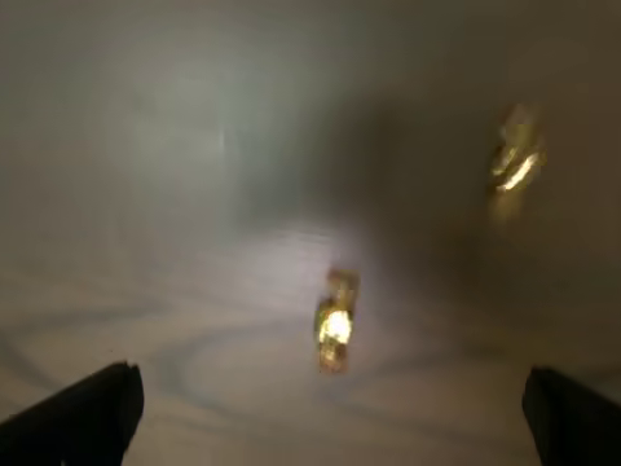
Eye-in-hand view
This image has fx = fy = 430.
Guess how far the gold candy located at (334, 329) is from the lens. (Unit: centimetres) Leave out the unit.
23.9

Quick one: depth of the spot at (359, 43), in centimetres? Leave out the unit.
21.0

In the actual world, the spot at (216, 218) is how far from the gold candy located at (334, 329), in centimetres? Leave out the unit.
9.0

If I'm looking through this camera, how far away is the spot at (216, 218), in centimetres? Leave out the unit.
23.4

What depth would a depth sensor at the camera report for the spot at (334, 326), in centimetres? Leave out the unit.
23.8

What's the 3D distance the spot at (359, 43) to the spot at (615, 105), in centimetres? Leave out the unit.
13.7

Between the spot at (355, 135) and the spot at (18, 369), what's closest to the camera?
spot at (355, 135)

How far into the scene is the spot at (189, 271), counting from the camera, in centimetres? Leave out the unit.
24.1

